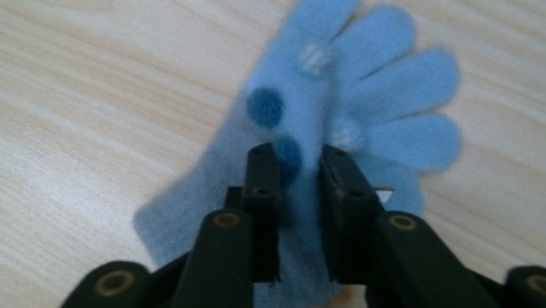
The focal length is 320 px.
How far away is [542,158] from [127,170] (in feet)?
0.48

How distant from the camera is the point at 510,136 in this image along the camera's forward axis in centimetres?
11.2

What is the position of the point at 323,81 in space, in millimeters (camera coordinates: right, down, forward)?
(14, -21, 91)

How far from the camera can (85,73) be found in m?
0.12

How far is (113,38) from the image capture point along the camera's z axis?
117 millimetres

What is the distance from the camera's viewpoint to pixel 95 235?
114 millimetres

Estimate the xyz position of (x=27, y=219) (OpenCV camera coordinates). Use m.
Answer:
(-0.092, 0.025, 0.115)

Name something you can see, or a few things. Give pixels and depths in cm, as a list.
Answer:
- blue glove (349, 94): 9.3 cm
- tabletop (64, 81): 11.7 cm

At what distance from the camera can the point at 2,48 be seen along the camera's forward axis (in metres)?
0.12

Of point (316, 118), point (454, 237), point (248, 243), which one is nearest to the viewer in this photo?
point (248, 243)

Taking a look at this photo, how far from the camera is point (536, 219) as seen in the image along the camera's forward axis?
0.11 meters

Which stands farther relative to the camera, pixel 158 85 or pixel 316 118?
pixel 158 85

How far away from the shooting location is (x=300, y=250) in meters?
0.09

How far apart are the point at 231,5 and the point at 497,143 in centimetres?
10.7

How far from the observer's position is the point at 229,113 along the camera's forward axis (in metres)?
0.12

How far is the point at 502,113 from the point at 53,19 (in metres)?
0.17

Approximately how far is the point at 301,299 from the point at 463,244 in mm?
63

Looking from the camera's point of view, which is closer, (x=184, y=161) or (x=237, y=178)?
(x=237, y=178)
